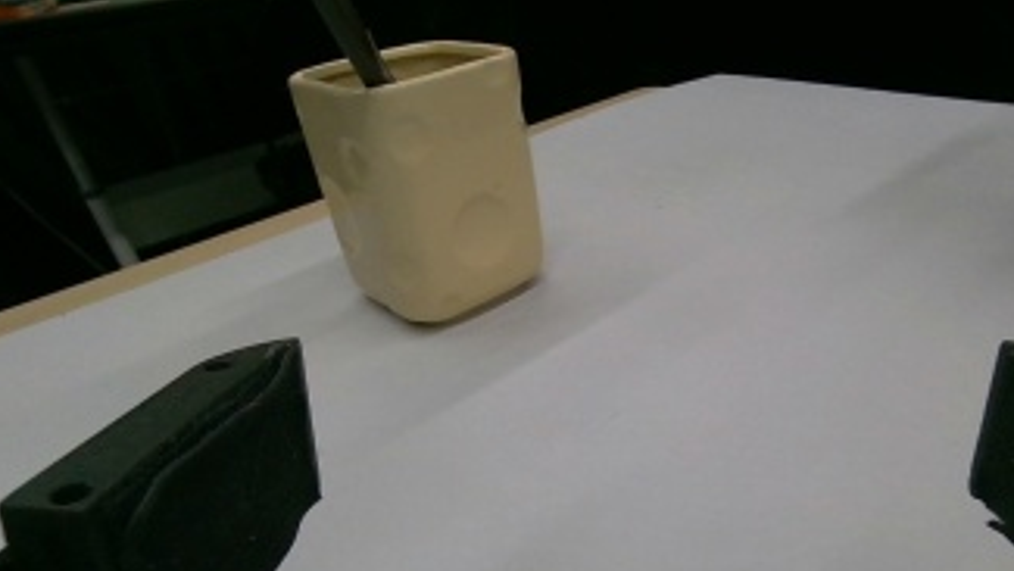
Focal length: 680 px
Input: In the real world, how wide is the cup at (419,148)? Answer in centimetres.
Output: 9.5cm
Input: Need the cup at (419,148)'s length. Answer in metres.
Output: 0.134m
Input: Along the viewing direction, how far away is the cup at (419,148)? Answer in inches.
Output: 10.8in
